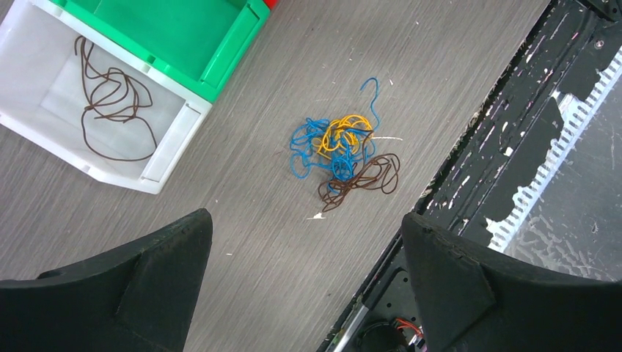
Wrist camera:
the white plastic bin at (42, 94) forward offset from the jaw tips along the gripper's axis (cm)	22
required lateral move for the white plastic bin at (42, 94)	left
